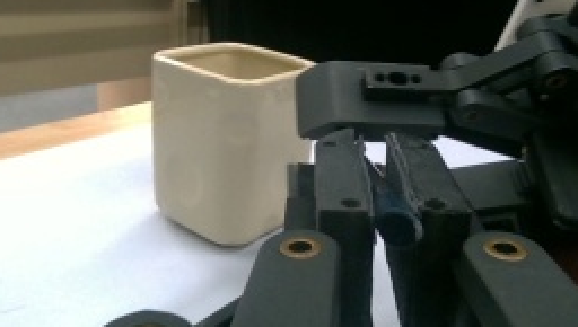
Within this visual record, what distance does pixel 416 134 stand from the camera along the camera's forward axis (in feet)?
0.45

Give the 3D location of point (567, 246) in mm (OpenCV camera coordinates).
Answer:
(96, 29, 161)

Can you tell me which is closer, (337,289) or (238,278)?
(337,289)

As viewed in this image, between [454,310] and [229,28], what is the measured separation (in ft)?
4.99

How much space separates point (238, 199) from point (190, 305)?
2.52 inches

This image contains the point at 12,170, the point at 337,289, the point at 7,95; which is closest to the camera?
the point at 337,289

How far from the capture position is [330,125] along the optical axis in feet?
0.43

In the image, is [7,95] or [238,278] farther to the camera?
[7,95]

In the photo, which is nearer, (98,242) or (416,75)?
(416,75)

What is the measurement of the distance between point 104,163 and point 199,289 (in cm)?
17.3

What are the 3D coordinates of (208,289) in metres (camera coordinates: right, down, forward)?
(-0.043, 0.070, 0.272)

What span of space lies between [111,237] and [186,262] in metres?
0.05

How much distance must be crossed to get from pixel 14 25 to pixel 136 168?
1.34m

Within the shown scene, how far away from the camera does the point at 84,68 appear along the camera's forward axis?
5.536 ft

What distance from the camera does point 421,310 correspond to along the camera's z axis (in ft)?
0.28

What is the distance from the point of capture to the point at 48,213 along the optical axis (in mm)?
327

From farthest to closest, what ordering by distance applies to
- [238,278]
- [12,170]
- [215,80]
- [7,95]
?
[7,95]
[12,170]
[238,278]
[215,80]

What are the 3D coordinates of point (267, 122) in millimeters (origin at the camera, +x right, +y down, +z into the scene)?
(-11, -22, 272)

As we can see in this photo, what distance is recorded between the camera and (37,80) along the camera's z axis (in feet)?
5.19

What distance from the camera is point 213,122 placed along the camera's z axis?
27.0 centimetres

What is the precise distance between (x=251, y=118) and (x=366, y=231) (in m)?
0.19

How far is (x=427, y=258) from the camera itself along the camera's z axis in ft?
0.27

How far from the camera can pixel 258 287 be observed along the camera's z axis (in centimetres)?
6.6
